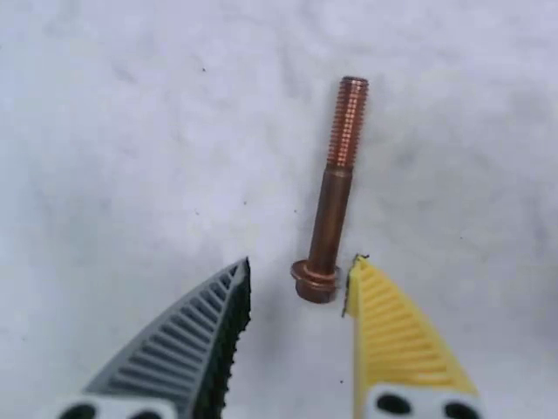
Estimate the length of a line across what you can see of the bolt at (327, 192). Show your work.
Actual size ~ 7.1 cm
Opposite edges: (310, 301), (346, 77)
Apparent size = sqrt((346 - 310)**2 + (301 - 77)**2) = 227 px
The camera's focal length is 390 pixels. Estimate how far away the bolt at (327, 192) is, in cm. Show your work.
Depth = focal length * actual size / apparent size = 390 * 7.1 / 227 = 12.2 cm
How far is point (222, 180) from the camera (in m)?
0.129
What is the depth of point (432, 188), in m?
0.126
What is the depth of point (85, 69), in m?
0.120
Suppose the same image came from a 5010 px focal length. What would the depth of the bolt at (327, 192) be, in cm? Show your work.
Depth = focal length * actual size / apparent size = 5010 * 7.1 / 227 = 156.7 cm
